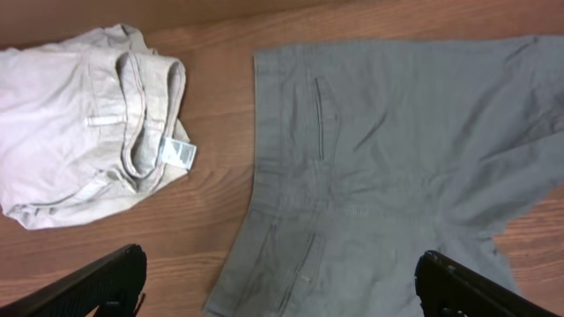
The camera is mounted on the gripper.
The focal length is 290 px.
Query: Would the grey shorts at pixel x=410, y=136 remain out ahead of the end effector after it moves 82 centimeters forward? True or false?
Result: False
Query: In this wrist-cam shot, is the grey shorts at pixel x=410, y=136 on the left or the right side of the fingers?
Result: right
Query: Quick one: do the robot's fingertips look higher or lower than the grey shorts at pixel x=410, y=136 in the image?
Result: Lower
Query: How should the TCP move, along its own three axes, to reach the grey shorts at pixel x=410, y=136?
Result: Right: 20.0 centimeters / down: 9.4 centimeters / forward: 35.0 centimeters
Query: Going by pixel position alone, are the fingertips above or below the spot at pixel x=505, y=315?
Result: Above
